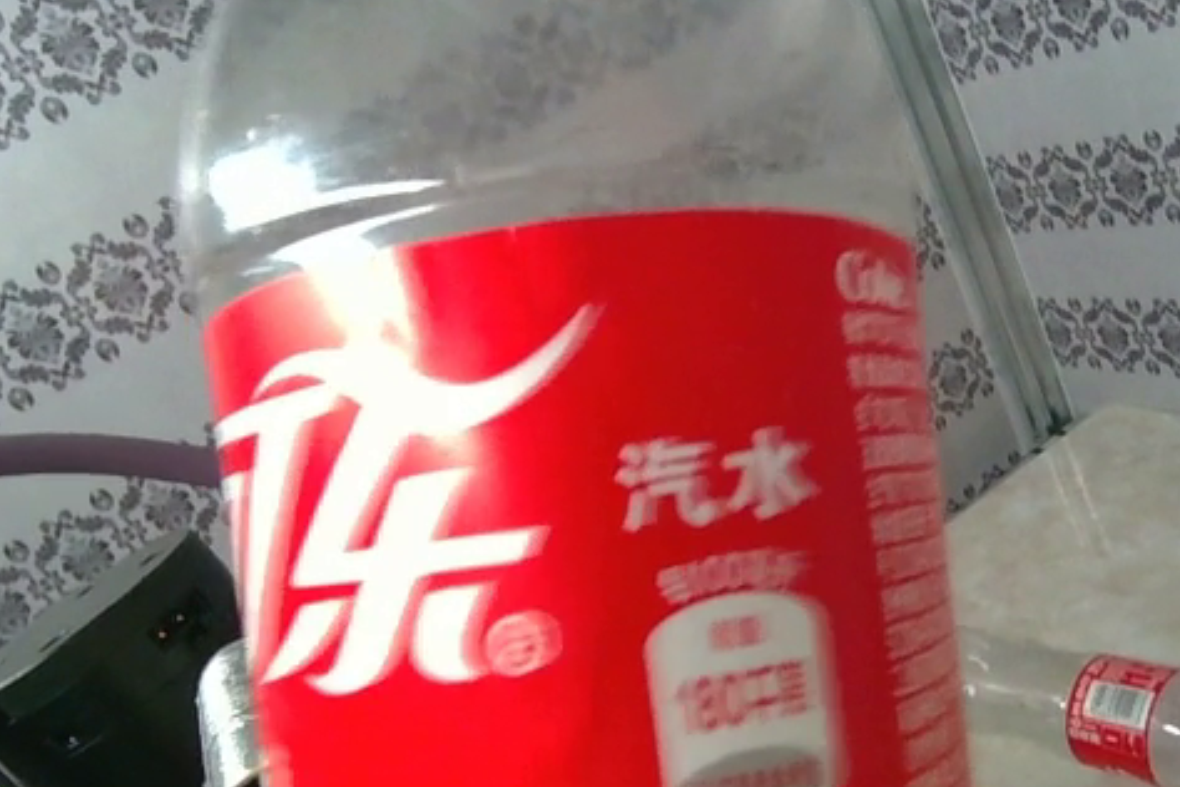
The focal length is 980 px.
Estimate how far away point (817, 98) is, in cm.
7.0
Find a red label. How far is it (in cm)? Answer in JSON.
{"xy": [583, 491], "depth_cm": 5.7}
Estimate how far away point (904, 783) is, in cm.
6.3
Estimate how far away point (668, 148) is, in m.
0.063
